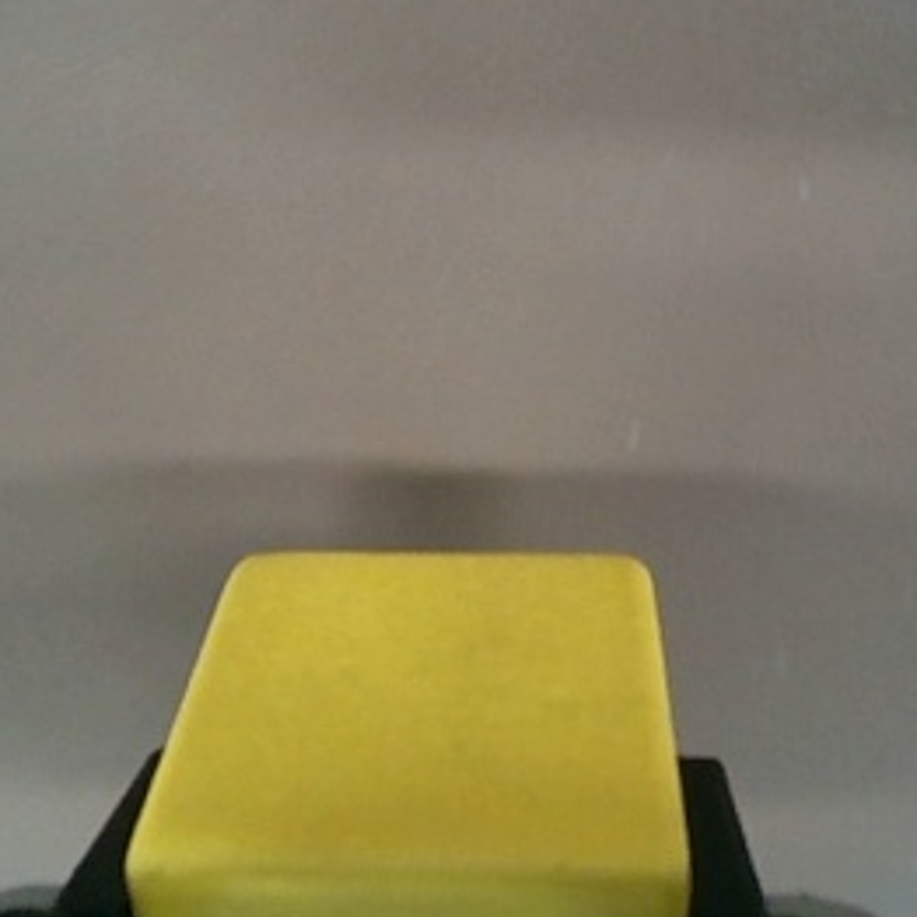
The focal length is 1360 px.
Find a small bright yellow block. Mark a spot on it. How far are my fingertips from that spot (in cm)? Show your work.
Where the fingertips would meet: pixel (444, 831), depth ≈ 16.4 cm
Small bright yellow block: pixel (411, 841), depth ≈ 11.6 cm
Forward = object depth - fingertip depth = 11.6 - 16.4 = -4.8 cm
Right of the fingertips ≈ 0.0 cm
Down from the fingertips ≈ -1.7 cm
Distance = √(forward² + right² + down²) = √((-4.8)² + 0.0² + (-1.7)²) = 5.1 cm
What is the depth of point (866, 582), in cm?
20.4
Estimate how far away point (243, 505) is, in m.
0.195
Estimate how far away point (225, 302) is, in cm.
18.2
